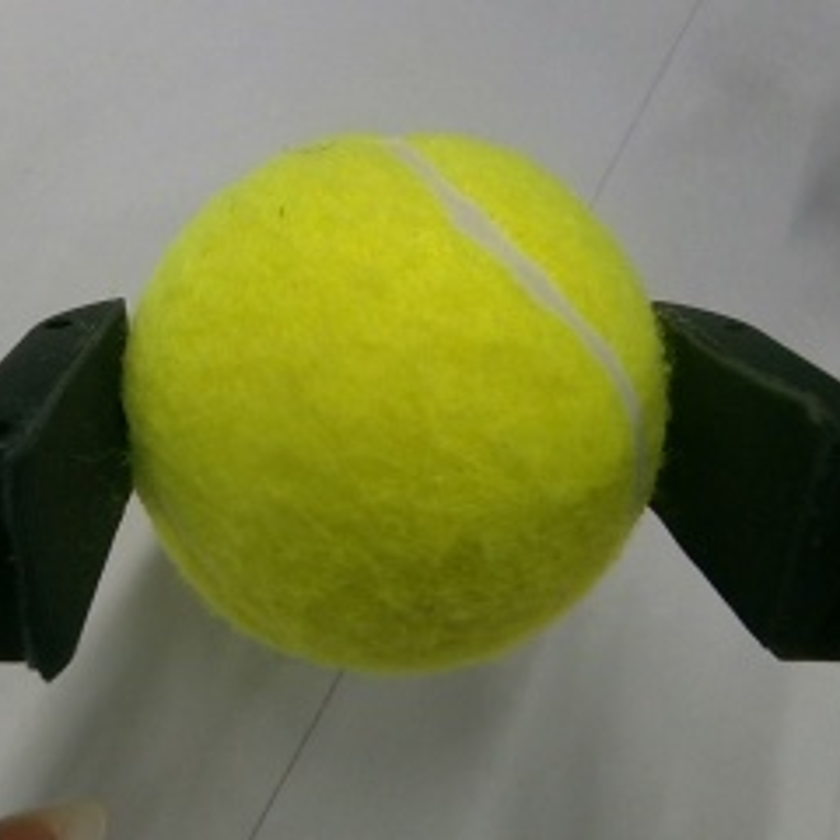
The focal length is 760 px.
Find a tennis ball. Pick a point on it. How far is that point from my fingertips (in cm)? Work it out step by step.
Where the fingertips would meet: at (368, 387), depth ≈ 10.8 cm
Tennis ball: at (393, 369), depth ≈ 6.1 cm
Ahead = object depth − fingertip depth = 6.1 − 10.8 = -4.7 cm
Right of the fingertips ≈ 0.0 cm
Down from the fingertips ≈ 0.1 cm
Straight-line distance = √(ahead² + right² + down²) = √((-4.7)² + 0.0² + 0.1²) = 4.7 cm
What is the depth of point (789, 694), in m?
0.147
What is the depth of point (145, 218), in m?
0.162
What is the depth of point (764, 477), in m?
0.082
